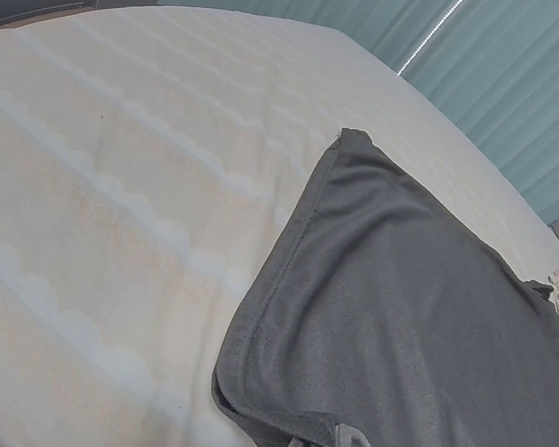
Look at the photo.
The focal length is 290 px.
Distance from camera: which is greater, point (164, 201) or point (558, 208)?
Answer: point (558, 208)
How far from the camera would you say point (340, 41) is? No need to be exact. Write numbers in words.
Answer: ninety-eight centimetres
Point (296, 106) farther than point (481, 430) by? No need to be exact. Write numbers in words.
Answer: twenty-two centimetres
point (432, 373) further from lens than point (256, 102)
Return a boolean.
Answer: false
